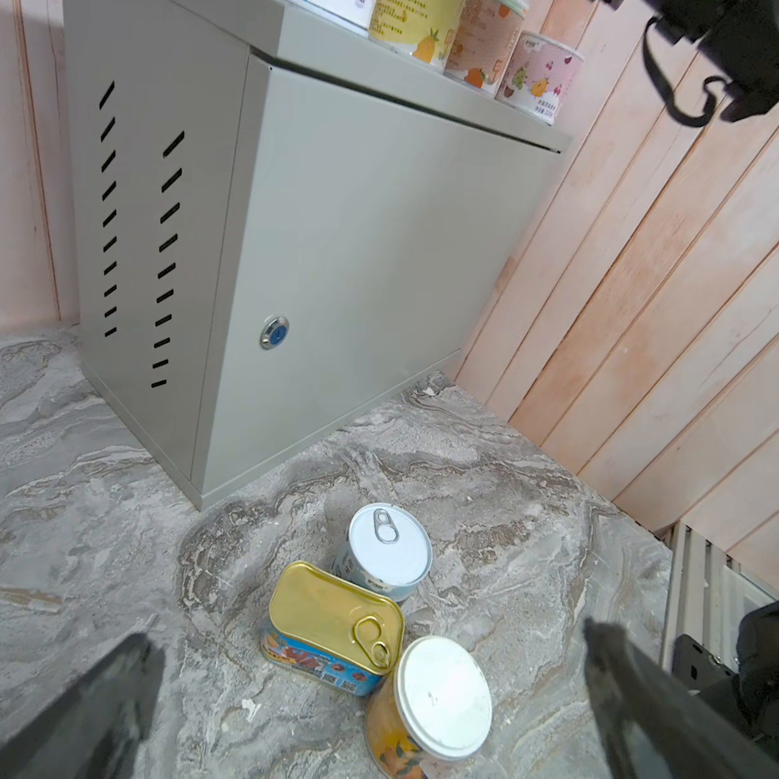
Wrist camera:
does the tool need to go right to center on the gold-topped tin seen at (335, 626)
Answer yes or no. no
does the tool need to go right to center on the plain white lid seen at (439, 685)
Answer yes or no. yes
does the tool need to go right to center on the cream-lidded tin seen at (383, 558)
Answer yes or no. yes
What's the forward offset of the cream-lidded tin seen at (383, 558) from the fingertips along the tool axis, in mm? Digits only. 205
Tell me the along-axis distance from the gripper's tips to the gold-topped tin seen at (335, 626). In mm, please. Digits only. 155
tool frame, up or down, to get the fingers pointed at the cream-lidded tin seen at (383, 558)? down
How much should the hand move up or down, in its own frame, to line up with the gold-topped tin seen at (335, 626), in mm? 192 down
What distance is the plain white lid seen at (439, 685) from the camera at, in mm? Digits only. 286
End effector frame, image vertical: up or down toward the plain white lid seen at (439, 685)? down
